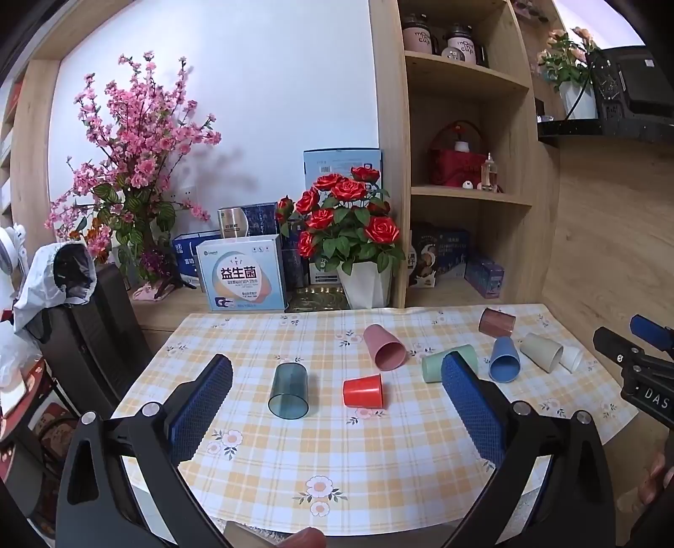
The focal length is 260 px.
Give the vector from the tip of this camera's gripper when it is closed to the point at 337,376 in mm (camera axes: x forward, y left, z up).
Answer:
(381, -4, -165)

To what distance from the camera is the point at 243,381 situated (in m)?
0.50

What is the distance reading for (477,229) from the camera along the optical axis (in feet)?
3.16

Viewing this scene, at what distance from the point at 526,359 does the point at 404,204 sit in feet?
1.63

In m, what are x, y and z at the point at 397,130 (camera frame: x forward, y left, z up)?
(0.582, -0.162, 0.391)

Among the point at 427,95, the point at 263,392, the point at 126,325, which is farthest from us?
the point at 427,95

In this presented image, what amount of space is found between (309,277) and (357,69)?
0.84m

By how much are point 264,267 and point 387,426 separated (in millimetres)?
570

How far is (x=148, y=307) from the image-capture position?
856 millimetres

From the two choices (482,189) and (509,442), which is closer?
(509,442)

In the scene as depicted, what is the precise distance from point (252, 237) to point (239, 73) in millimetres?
713

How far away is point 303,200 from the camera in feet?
2.03

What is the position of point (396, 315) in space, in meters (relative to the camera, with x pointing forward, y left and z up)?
(0.694, -0.167, -0.098)

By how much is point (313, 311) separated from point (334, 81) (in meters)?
0.85

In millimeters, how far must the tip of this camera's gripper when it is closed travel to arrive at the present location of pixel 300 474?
315

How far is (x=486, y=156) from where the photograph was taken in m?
0.71

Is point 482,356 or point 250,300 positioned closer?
point 482,356

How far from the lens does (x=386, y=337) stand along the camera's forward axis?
52.6 cm

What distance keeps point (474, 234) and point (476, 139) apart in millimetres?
399

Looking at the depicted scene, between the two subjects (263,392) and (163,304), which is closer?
(263,392)

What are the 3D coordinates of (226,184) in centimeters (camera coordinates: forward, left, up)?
(94.2, 44.2, 38.8)

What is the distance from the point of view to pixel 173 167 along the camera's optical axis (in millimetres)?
887

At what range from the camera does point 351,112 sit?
82.6 centimetres

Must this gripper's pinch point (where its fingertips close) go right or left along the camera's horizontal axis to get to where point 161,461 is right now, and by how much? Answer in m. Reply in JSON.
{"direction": "left", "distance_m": 0.047}

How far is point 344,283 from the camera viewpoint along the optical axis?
0.74 metres

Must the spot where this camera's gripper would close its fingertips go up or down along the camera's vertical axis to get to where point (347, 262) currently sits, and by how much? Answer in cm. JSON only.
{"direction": "up", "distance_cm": 7.9}

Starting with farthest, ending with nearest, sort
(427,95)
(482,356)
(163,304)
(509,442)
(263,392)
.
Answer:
(163,304)
(427,95)
(482,356)
(263,392)
(509,442)
